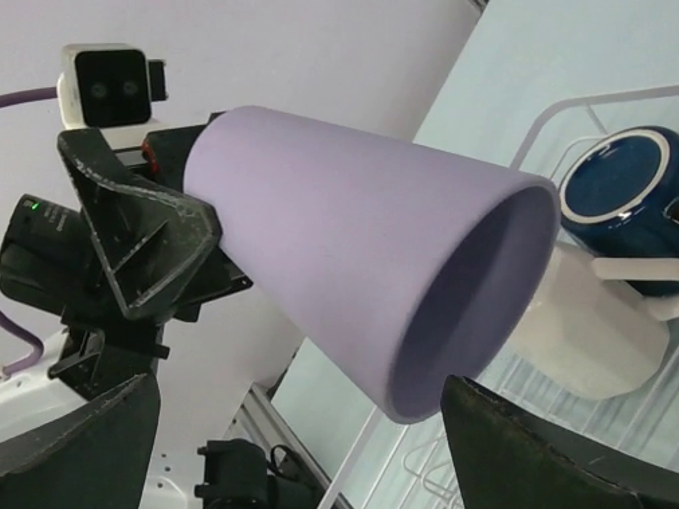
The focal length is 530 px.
> Fingertips to the dark blue mug at <639, 195>, what's the distance (centimetres)? No need to be exact.
28 centimetres
> How far must the arm move sideways so the gripper is aligned with the lavender tumbler at <403, 251> (centimetres)? No need to be exact.
right 3 centimetres
> Please estimate the fingertips' distance from the white mug at <597, 336>. Report lengths in centimetres. No need to be exact.
25 centimetres
> Moving forward 4 centimetres along where it's aimed, does the hand stay short of the lavender tumbler at <403, 251>? Reply YES or NO.
NO
